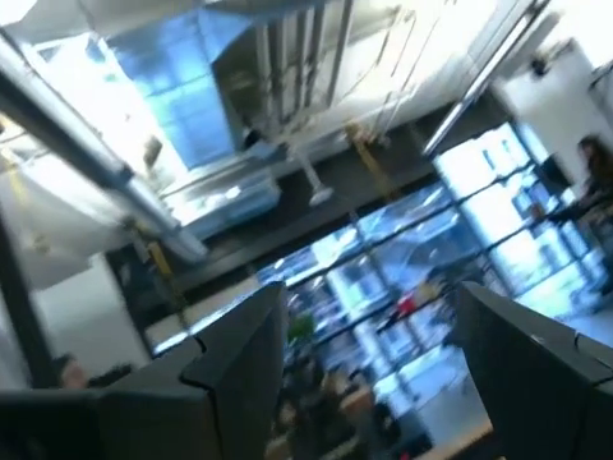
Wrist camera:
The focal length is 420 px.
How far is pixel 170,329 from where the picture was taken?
3.95 m from the camera.
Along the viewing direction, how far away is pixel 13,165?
It's about 2.71 m away.
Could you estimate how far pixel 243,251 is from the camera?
Pixel 243,251 sits about 4.31 m away.
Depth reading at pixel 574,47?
Approximately 3.15 m.
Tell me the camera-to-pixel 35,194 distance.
About 3.00 m from the camera.
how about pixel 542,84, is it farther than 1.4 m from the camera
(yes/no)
Yes
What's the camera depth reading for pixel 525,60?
I'd estimate 3.33 m.
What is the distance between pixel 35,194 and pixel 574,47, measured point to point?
About 4.20 m.
